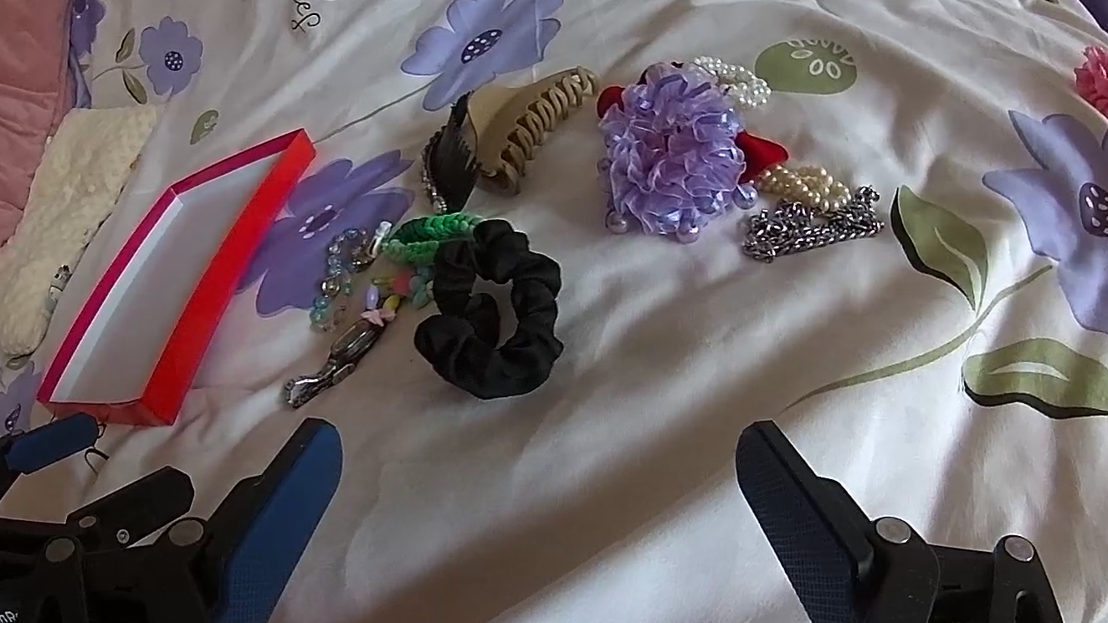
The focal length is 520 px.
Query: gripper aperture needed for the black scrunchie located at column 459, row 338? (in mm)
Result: 50 millimetres.
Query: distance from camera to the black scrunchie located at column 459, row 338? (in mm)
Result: 185 millimetres.
